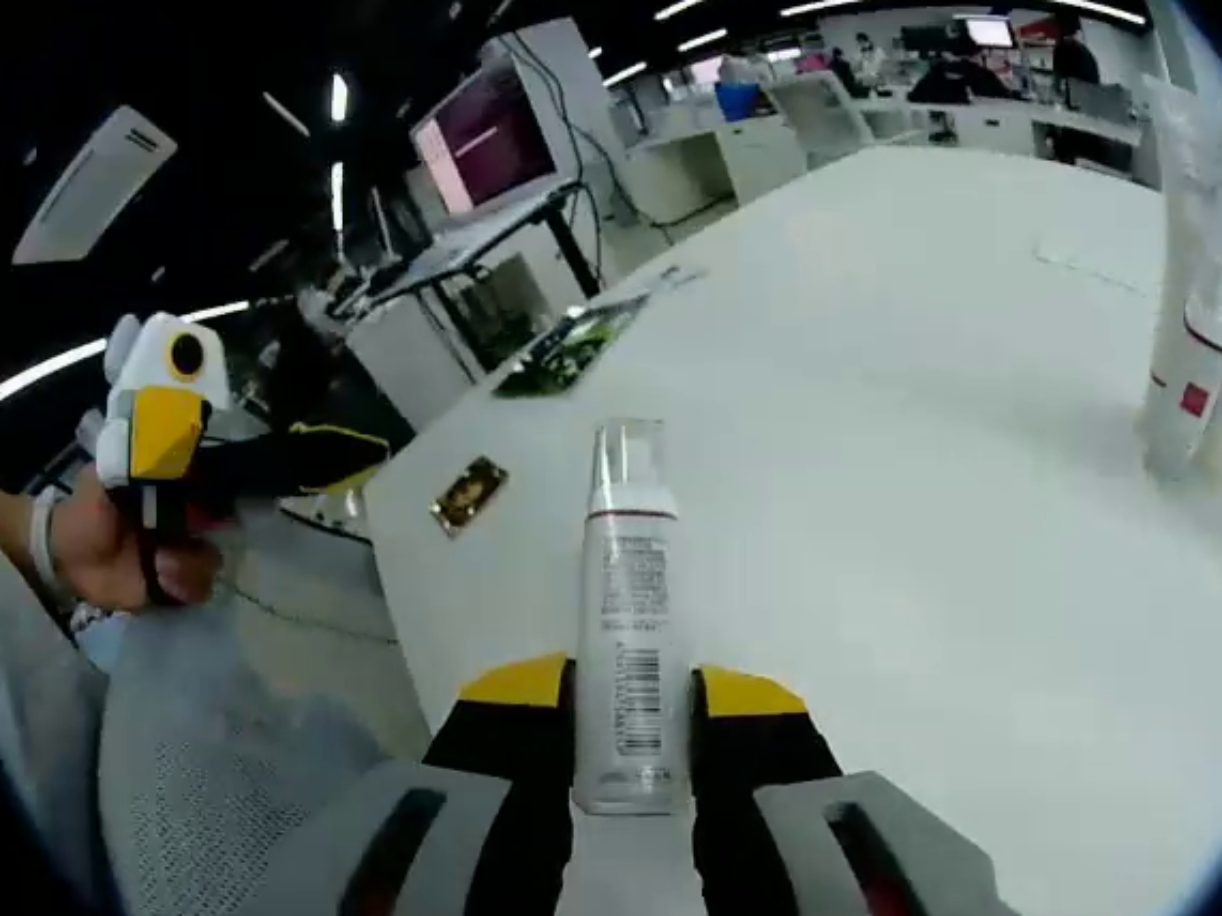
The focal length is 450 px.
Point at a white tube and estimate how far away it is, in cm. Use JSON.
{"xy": [632, 718], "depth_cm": 9.0}
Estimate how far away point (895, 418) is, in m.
0.215
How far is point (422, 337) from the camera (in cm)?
155.2
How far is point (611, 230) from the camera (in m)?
3.998
